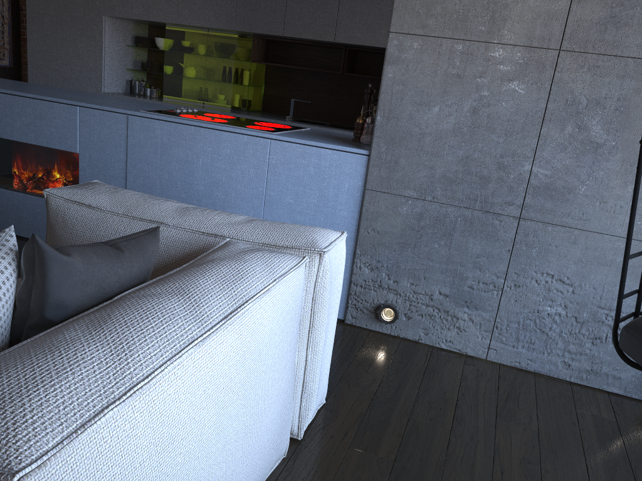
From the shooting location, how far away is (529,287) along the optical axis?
2.38m

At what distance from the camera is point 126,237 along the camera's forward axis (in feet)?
4.46

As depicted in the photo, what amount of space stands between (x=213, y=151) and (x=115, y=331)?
1856mm

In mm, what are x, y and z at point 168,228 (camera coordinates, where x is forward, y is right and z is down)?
(1748, -478, -50)

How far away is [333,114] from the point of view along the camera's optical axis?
556cm

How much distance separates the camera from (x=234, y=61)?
17.6 feet

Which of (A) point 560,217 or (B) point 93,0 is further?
(B) point 93,0

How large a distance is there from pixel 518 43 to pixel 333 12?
9.17ft

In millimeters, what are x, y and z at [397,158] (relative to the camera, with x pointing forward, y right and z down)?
(2429, 333, -373)

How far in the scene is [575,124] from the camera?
2.17 m

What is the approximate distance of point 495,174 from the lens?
2.31 meters

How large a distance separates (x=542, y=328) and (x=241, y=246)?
1.49 m

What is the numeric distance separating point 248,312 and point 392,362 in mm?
1304

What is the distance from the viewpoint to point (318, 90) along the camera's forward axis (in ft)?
18.2

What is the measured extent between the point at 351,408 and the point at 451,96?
131 centimetres

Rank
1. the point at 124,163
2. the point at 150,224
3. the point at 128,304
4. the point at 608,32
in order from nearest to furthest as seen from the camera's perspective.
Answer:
the point at 128,304 < the point at 150,224 < the point at 608,32 < the point at 124,163

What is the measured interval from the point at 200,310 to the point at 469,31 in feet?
5.54

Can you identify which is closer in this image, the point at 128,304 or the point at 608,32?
the point at 128,304

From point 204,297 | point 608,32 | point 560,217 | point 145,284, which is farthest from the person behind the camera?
point 560,217

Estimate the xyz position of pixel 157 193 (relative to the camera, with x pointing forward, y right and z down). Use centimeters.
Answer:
(289, -85, -26)

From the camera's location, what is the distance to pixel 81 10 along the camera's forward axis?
17.7 feet

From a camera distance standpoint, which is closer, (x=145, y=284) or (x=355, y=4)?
(x=145, y=284)

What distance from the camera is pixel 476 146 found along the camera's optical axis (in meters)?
2.31
